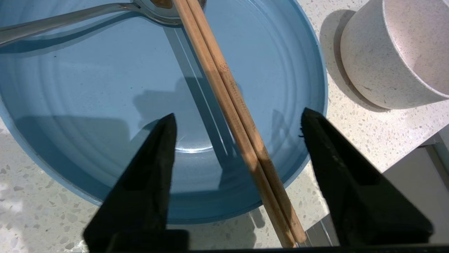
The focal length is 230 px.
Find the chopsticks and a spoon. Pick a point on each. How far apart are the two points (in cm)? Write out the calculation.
Chopsticks: at (242, 141), depth ≈ 12.6 cm
Spoon: at (70, 19), depth ≈ 12.8 cm
Difference across the image ≈ 11.9 cm
Depth difference = 12.8 - 12.6 = 0.2 cm
Distance = √(difference across the image² + depth difference²) = √(11.9² + 0.2²) = 11.9 cm
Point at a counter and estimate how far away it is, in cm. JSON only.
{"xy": [35, 217], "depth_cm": 11.1}
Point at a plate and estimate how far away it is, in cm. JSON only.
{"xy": [87, 116], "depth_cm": 12.9}
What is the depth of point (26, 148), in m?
0.102
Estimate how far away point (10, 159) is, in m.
0.113
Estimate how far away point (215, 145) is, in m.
0.151
